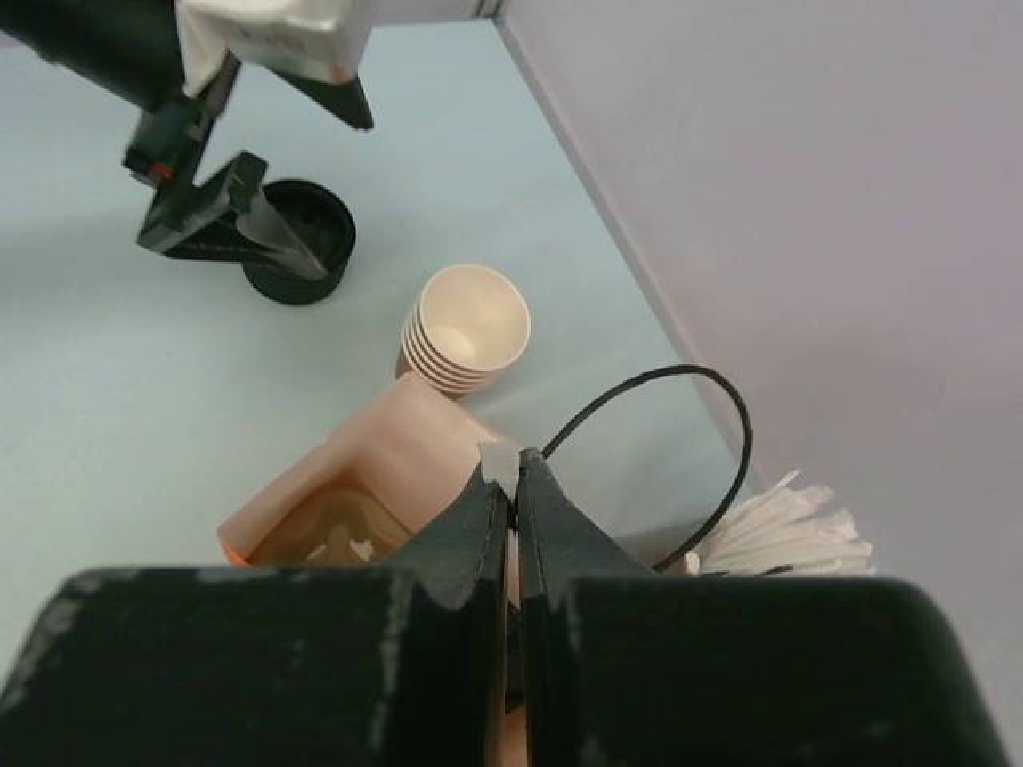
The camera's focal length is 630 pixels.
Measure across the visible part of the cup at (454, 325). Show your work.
Real span ≈ 8.9 cm
Edges: (414, 305), (518, 357)
Apparent span = √((518 - 414)² + (357 - 305)²) = 116 px
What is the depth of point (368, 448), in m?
0.403
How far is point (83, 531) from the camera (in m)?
0.448
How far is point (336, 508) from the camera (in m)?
0.489
